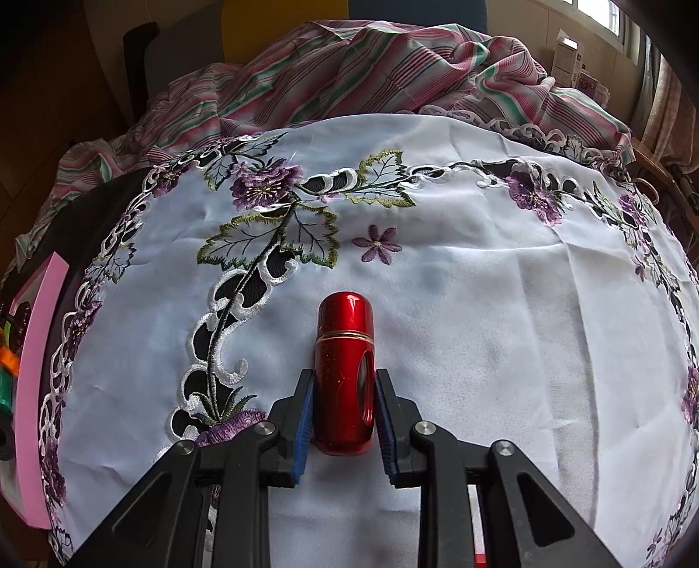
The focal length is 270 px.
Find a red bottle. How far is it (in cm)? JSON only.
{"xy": [343, 401], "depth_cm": 10.3}
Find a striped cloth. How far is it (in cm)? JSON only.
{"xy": [333, 75], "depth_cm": 31.4}
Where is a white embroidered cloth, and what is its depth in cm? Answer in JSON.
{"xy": [527, 320], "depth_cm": 12.8}
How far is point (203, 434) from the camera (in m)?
0.112
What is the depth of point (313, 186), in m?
0.193
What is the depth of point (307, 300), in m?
0.146
